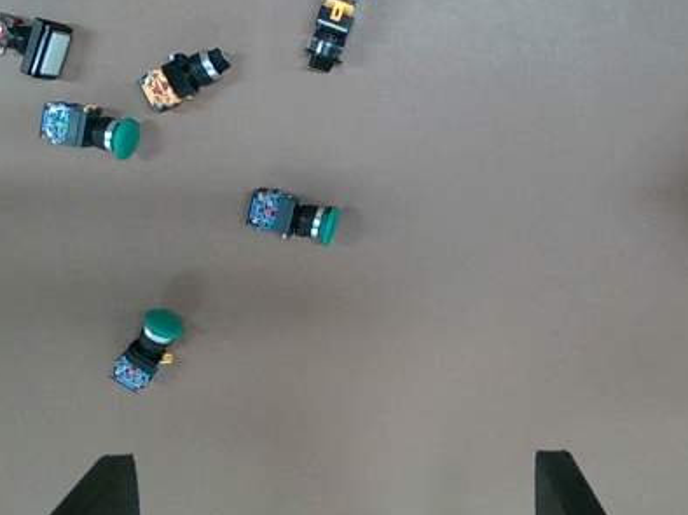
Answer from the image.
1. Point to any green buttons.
(290,215)
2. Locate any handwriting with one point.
Not in frame
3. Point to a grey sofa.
Can't see any grey sofa
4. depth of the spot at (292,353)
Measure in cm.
68cm
